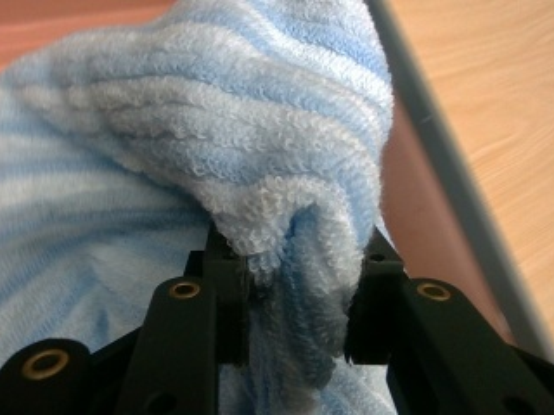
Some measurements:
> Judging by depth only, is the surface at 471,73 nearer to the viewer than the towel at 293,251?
nope
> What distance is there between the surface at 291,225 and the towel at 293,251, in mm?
6 mm
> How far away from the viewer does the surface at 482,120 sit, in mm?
290 mm
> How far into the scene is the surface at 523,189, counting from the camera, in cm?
28.8 cm
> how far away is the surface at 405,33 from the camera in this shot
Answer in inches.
11.0 in
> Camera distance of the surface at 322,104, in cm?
7.6 cm
